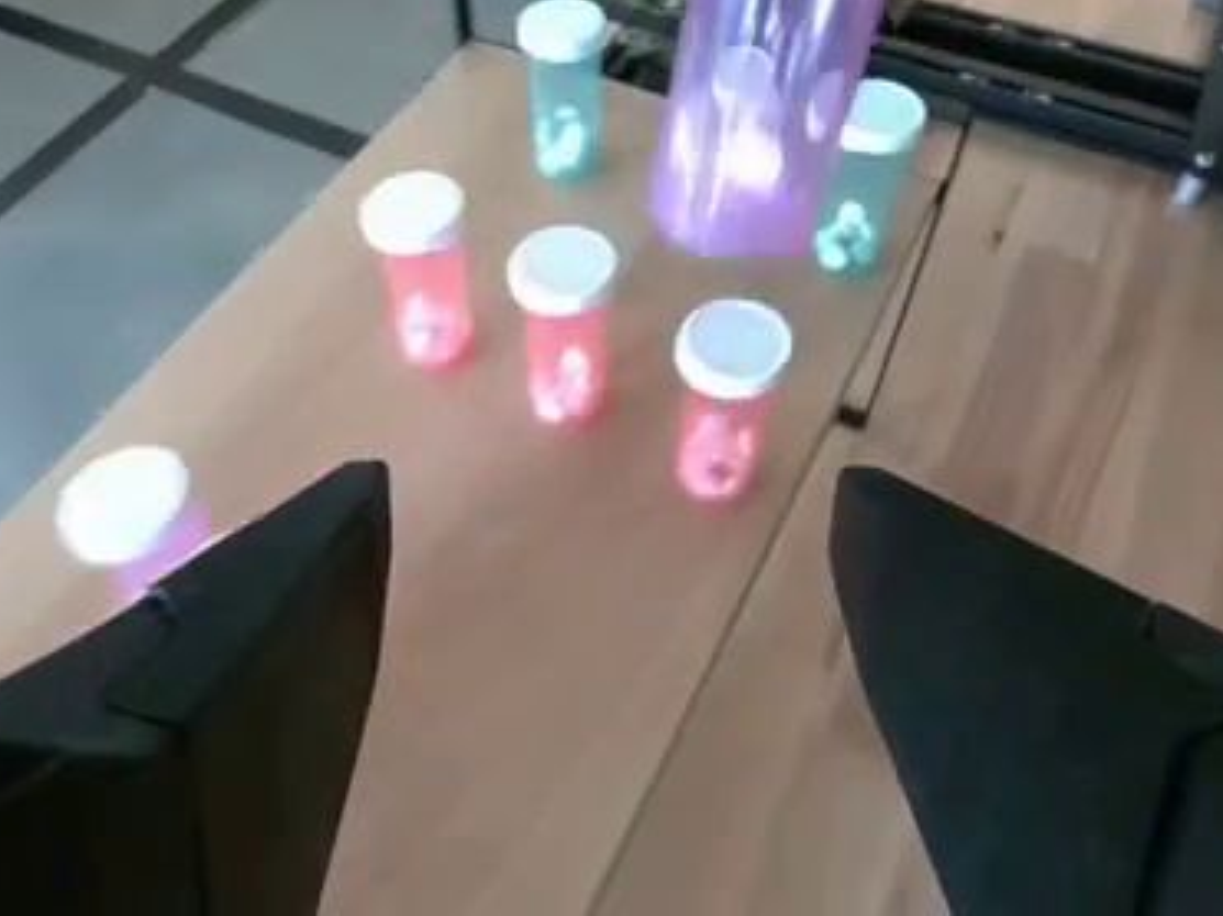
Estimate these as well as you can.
<question>Estimate the camera's range to the white cap @ (736, 334). Answer in millimeters. No need to be exact.</question>
<answer>Roughly 261 millimeters.</answer>
<question>Estimate the camera's range to the pink bottle @ (562, 268). Answer in millimeters. No need to be exact.</question>
<answer>Roughly 279 millimeters.</answer>
<question>Would the white cap @ (736, 334) make it through a 60 millimeters-wide passage?</question>
<answer>yes</answer>
